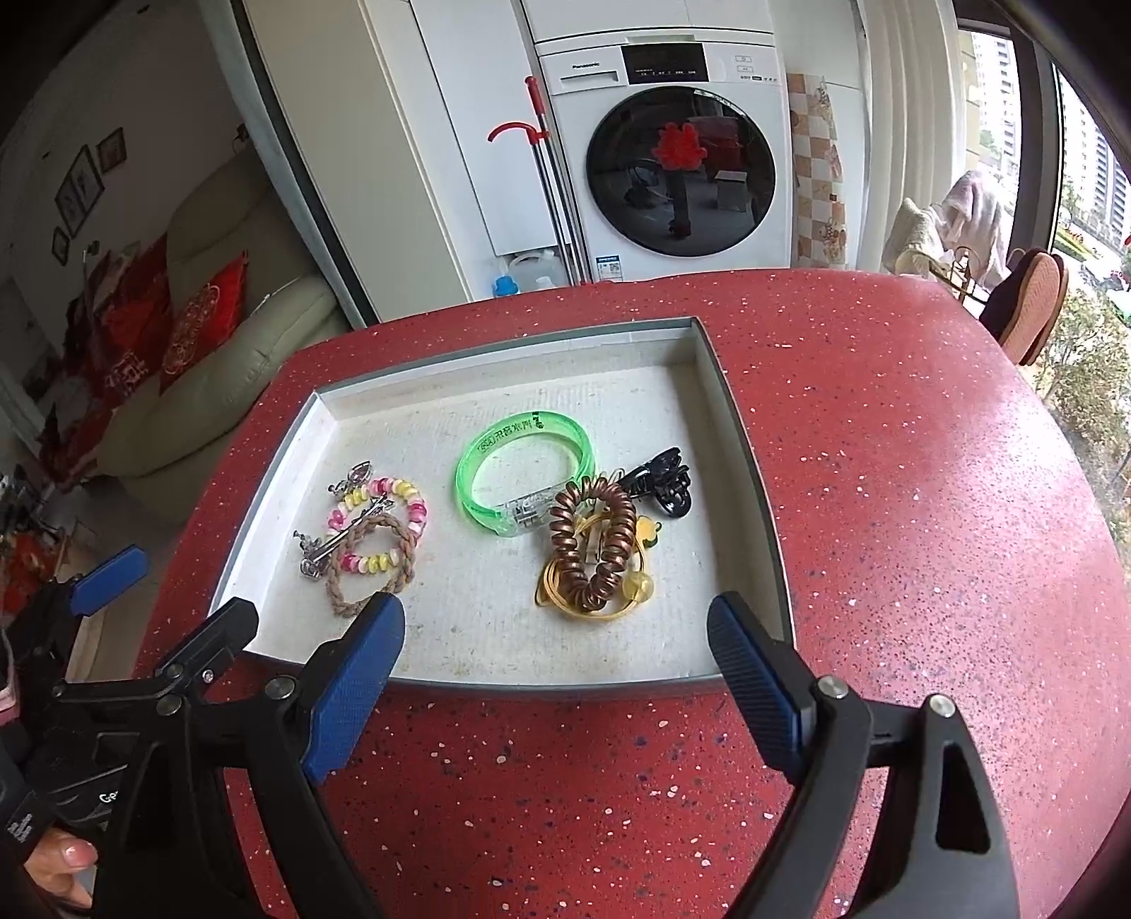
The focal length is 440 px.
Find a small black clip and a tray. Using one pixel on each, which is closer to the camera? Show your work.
Small black clip: pixel (661, 476), depth ≈ 19.7 cm
Tray: pixel (645, 387), depth ≈ 26.3 cm
Comparison: 19.7 < 26.3
Answer: small black clip
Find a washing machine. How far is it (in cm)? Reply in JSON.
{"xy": [673, 135], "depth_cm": 77.9}
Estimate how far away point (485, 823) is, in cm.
13.5
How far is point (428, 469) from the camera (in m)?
0.261
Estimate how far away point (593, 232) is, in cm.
102.8
